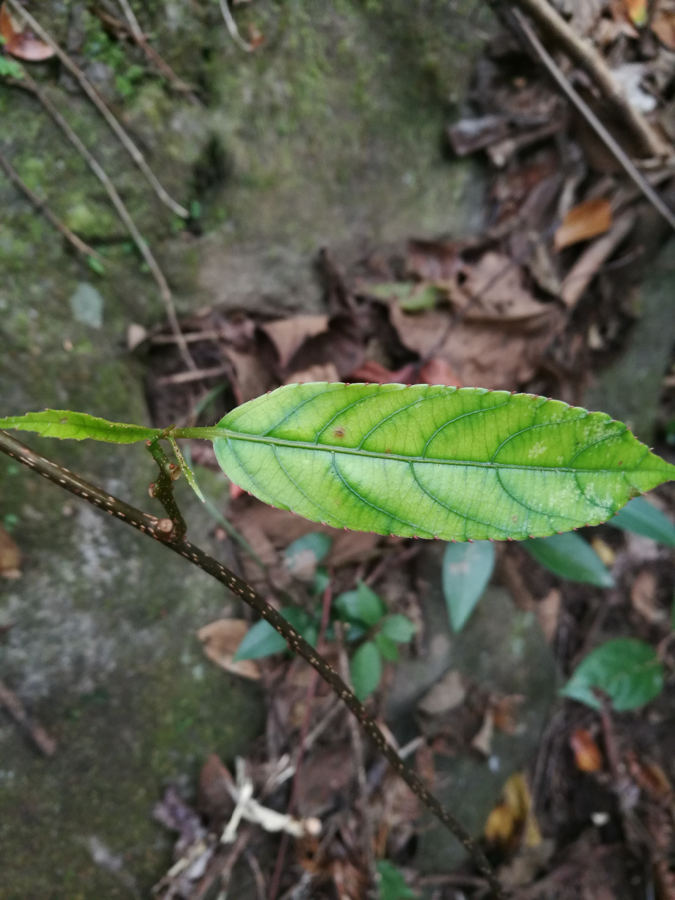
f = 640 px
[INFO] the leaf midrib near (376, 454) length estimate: 11.5 centimetres.
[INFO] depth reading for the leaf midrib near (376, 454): 16.1 centimetres.
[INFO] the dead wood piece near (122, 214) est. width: 0.4 centimetres.
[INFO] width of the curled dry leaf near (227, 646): 2.2 centimetres.
